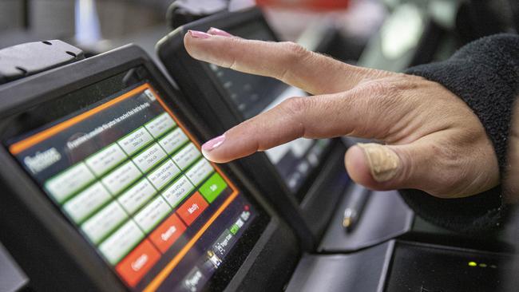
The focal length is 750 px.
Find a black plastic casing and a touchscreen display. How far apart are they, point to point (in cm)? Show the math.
Black plastic casing: at (229, 116), depth: about 47.6 cm
Touchscreen display: at (263, 100), depth: about 54.4 cm
Difference in the image plane: about 2.6 cm
Depth difference = 54.4 - 47.6 = 6.8 cm
Distance = sqrt(difference in the image plane^2 + depth difference^2) = sqrt(2.6^2 + 6.8^2) = 7.3 cm
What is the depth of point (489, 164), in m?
0.408
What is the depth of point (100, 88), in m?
0.399
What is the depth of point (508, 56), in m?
0.454
